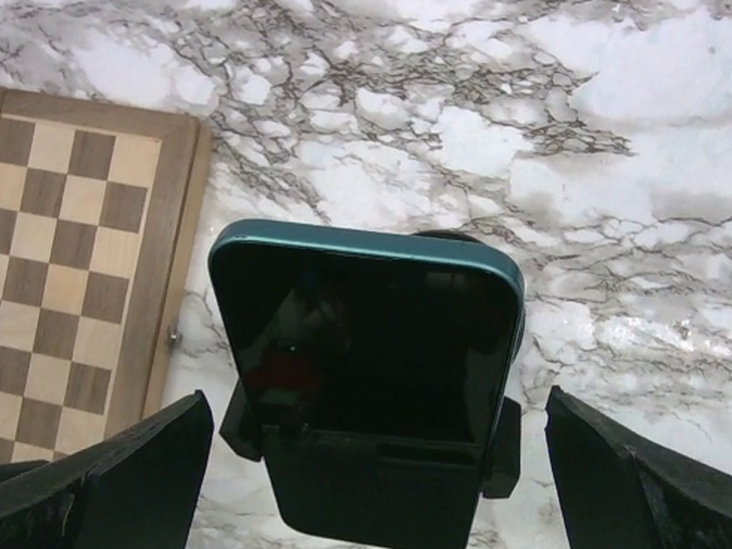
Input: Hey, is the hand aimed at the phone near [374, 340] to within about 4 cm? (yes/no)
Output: Yes
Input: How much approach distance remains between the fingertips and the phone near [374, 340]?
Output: 0.009 m
